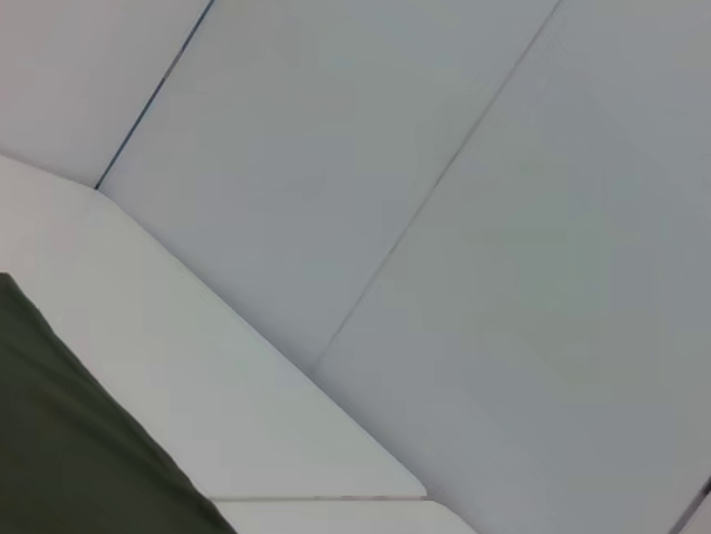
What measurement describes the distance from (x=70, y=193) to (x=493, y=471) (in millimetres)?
559

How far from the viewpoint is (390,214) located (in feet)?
3.440

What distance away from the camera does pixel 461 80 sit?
1033 millimetres

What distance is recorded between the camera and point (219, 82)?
1.176 meters

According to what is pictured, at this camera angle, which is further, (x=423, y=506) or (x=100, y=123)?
(x=100, y=123)

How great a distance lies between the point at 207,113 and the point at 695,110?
54.6 centimetres

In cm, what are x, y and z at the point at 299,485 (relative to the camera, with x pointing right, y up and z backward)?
(-4.3, -16.8, -77.7)

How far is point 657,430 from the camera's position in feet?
2.916

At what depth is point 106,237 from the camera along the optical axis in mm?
1060

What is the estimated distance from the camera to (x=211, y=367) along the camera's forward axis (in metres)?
0.889

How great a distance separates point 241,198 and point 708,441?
1.827 ft

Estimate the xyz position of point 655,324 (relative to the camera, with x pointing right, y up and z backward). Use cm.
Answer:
(26.6, -5.1, -90.4)

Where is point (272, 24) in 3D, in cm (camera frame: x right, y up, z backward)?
(-9.5, 27.8, -115.2)

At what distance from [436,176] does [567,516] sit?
354 mm

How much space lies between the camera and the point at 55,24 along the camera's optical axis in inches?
41.99

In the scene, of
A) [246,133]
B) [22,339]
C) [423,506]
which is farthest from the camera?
[246,133]

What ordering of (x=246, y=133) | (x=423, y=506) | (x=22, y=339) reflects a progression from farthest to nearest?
(x=246, y=133), (x=423, y=506), (x=22, y=339)

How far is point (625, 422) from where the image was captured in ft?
2.962

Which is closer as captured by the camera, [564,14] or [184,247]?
[564,14]

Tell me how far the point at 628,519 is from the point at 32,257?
56.2 centimetres

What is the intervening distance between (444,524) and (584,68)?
44.9 centimetres

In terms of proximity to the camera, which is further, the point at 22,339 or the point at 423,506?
the point at 423,506

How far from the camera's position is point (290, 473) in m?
0.788
